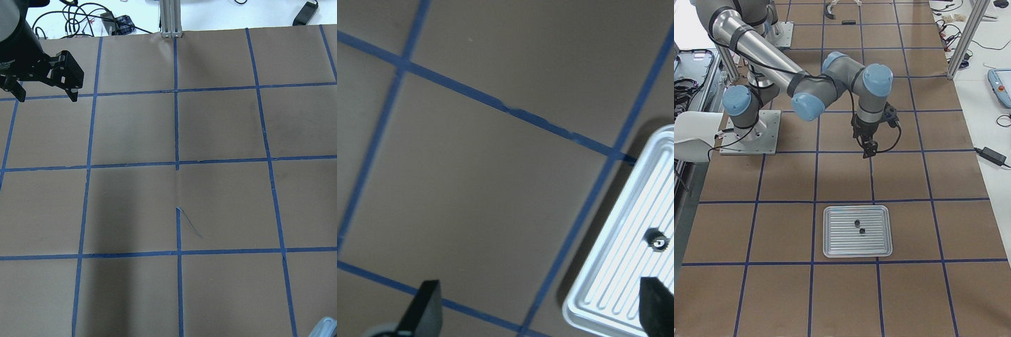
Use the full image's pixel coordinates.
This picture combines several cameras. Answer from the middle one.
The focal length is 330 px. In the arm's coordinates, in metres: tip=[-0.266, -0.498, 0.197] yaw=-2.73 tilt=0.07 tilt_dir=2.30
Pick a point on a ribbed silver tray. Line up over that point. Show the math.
Ribbed silver tray: pixel (618, 282)
Where the gripper would land: (521, 189)
Error right in the image ≈ 0.113 m
Error up in the image ≈ -0.117 m
Image right, in the arm's axes = (cos(yaw), sin(yaw)) = (cos(-2.73), sin(-2.73)) = (-0.916, -0.400)
Image up, in the arm's axes = (-sin(yaw), cos(yaw)) = (0.400, -0.916)
Move = error right × image right + error up × image up = 0.113 × (-0.916, -0.400) + (-0.117) × (0.400, -0.916) = (-0.150, 0.062) m
Goal = tip + move = (-0.266, -0.498) + (-0.150, 0.062) = (-0.416, -0.436) m
Distance to move = √((-0.150)² + 0.062²) = 0.162 m
Lined up before the move (within 0.02 m)? 0.162 ≥ 0.02, so no
